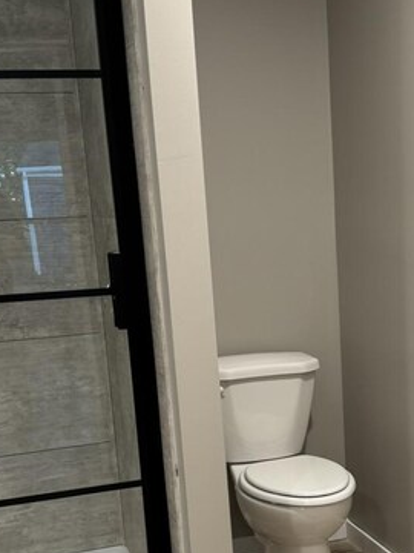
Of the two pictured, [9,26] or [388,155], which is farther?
[388,155]

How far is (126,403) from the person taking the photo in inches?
98.8

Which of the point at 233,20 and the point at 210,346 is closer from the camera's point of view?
the point at 210,346

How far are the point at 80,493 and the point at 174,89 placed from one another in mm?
1076

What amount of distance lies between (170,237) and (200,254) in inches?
3.2

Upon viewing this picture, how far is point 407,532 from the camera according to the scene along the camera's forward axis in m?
3.10

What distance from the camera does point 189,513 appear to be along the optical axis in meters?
2.24

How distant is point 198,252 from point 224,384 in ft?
3.38

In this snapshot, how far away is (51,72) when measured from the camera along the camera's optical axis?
2.45 metres

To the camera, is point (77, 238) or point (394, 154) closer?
point (77, 238)

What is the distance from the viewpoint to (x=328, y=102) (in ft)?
11.6

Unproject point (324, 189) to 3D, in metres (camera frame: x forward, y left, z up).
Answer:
(3.56, -0.44, 0.32)

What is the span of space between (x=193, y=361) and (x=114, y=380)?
14.2 inches

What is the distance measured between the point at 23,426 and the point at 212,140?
53.6 inches

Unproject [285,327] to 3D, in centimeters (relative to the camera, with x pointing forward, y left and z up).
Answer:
(353, -30, -19)

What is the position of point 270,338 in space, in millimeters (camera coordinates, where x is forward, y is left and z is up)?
(3511, -238, -233)

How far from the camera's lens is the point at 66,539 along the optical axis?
254cm

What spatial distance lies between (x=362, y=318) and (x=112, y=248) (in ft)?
4.02

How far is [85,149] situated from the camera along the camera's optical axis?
2.48m

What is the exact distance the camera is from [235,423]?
10.5 ft

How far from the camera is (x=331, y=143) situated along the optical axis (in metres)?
3.55
